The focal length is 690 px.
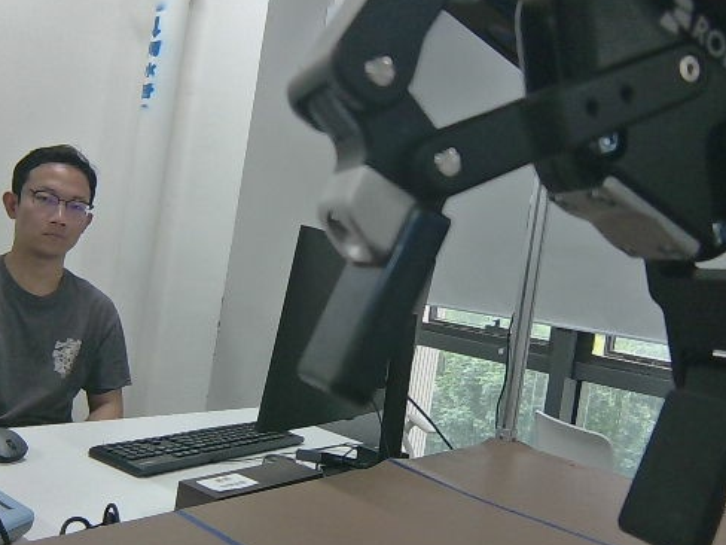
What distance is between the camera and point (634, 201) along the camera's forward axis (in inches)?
5.62

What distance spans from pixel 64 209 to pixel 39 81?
0.992 metres

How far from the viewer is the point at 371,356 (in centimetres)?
12.5

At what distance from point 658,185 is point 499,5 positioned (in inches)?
1.94

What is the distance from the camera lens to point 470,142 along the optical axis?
12.6 cm

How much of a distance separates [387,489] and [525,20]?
880mm

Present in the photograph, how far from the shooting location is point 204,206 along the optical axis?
2.440 metres

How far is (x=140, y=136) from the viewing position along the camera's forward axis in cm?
250.8

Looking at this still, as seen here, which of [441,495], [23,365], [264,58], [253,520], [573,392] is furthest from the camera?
[573,392]

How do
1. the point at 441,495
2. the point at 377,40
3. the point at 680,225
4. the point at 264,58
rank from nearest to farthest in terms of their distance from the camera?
the point at 377,40
the point at 680,225
the point at 441,495
the point at 264,58

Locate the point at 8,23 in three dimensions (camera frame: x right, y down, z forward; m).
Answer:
(-1.137, -0.799, 2.238)

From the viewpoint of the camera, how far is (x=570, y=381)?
264.7 cm

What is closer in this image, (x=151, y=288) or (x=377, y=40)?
(x=377, y=40)

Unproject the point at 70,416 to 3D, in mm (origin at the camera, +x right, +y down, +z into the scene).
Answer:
(-713, 351, 1693)

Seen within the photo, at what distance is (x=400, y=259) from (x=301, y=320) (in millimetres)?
930

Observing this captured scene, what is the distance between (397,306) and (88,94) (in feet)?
8.564

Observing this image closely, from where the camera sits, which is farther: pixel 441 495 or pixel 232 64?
pixel 232 64

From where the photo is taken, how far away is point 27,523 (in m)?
0.854

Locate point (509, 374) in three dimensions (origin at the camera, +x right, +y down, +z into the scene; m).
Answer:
(0.288, 0.200, 1.347)

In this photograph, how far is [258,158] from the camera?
242.6cm

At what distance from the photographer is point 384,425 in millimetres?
1204

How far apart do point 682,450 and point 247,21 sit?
97.47 inches

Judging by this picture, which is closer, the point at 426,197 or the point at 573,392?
the point at 426,197
